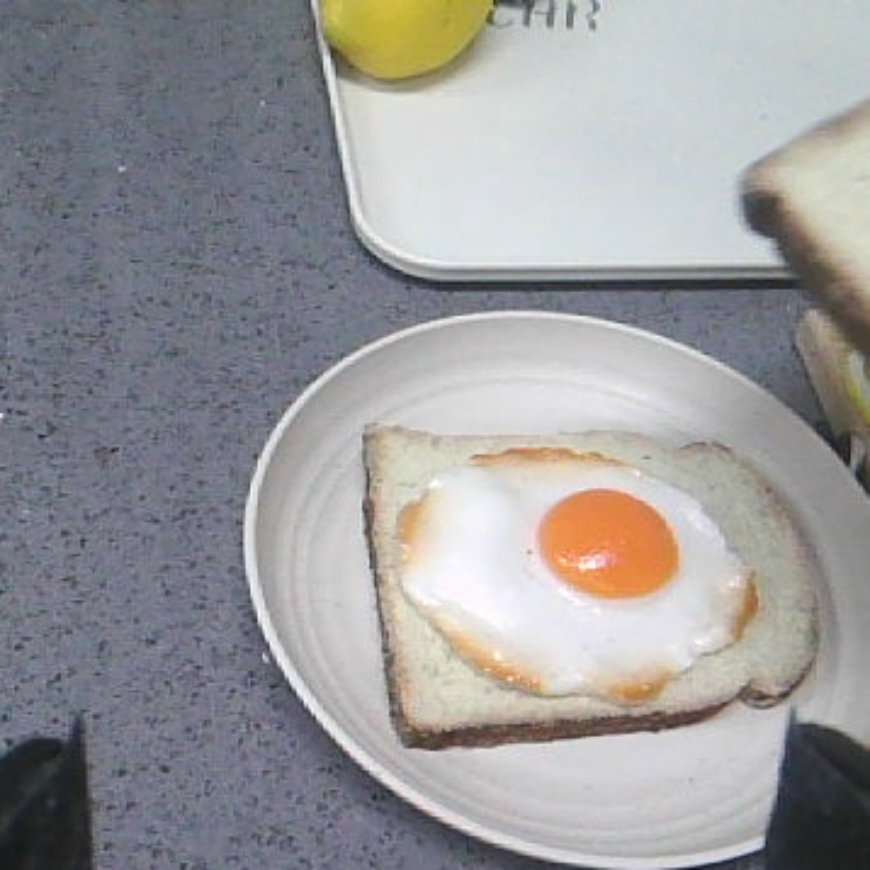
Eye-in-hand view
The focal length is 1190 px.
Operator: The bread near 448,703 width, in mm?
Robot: 136 mm
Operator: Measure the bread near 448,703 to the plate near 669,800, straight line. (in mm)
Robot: 68 mm
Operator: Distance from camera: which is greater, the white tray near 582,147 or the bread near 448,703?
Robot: the white tray
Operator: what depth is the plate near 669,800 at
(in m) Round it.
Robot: 0.33 m
